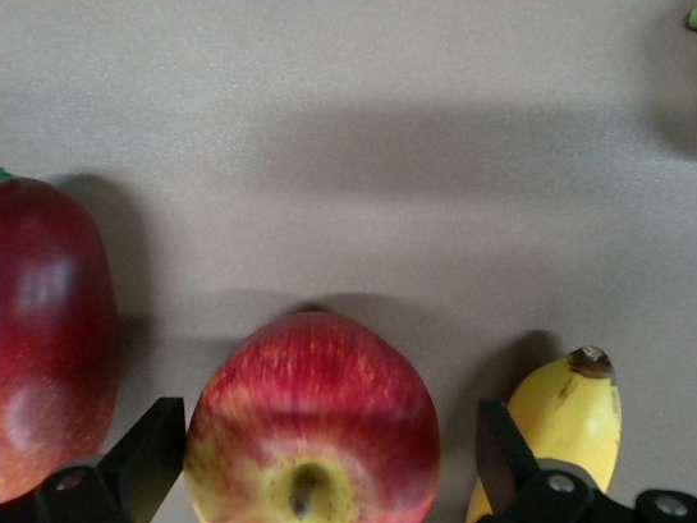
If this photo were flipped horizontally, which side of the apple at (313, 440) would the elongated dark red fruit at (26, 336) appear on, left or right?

right

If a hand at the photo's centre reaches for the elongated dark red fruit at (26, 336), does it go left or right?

left

